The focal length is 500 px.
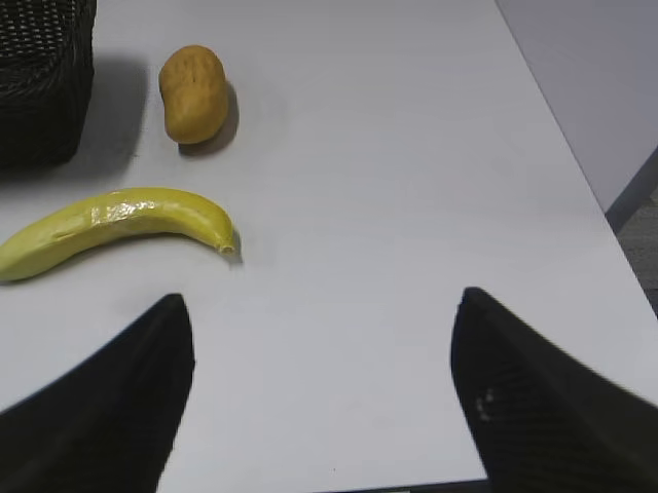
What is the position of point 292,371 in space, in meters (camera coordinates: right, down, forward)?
(-0.026, 0.097, 0.342)

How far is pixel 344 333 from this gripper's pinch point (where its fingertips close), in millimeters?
243

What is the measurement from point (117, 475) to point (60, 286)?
0.341 m

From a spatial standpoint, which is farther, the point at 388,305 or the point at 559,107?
the point at 559,107

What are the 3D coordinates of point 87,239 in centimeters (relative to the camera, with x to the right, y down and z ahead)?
(-18.2, 0.9, 38.1)

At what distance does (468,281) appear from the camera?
387mm

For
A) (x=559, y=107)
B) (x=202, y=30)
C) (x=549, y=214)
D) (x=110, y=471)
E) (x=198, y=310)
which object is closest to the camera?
(x=110, y=471)

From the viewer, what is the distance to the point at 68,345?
0.349m

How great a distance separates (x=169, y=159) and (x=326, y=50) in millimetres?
221

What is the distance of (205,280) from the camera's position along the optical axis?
382 millimetres

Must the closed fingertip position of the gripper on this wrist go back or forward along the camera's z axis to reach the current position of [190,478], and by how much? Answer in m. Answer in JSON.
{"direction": "forward", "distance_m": 0.181}

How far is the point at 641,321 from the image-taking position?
37.2 cm

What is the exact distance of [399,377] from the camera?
0.341 m

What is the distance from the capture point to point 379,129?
0.487 metres

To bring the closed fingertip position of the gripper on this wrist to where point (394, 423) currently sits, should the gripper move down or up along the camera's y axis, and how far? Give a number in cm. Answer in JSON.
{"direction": "down", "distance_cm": 10.0}

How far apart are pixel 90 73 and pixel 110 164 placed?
102 mm

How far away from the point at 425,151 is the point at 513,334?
390 millimetres

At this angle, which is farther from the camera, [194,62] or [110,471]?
[194,62]

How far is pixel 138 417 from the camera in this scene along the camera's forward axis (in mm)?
89

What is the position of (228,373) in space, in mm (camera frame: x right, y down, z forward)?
(-69, 98, 340)

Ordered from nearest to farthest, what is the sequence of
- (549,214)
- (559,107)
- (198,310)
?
(198,310) < (549,214) < (559,107)

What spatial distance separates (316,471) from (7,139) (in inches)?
13.45

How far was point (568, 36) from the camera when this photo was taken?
481mm

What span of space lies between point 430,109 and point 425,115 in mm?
12

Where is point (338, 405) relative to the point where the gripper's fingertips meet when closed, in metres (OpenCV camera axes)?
(0.006, 0.090, 0.208)

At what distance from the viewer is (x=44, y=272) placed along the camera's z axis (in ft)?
1.257

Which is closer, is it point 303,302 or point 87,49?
point 303,302
